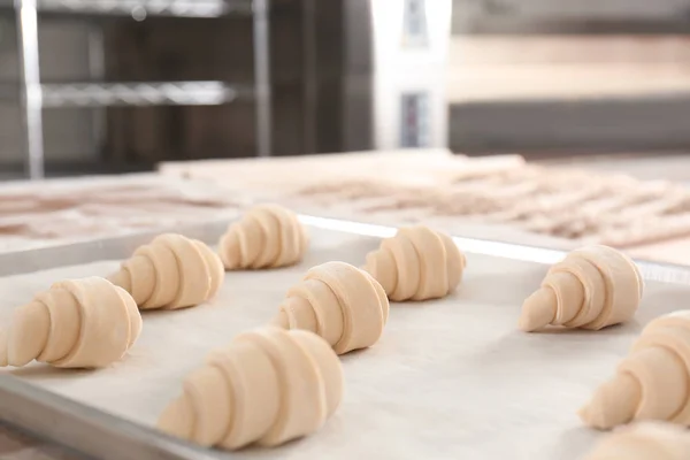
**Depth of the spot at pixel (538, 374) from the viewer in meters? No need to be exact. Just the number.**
0.71

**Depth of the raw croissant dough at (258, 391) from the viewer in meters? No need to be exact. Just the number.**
0.64

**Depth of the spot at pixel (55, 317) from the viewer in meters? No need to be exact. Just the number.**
0.71

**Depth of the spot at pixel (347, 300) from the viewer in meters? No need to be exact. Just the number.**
0.73

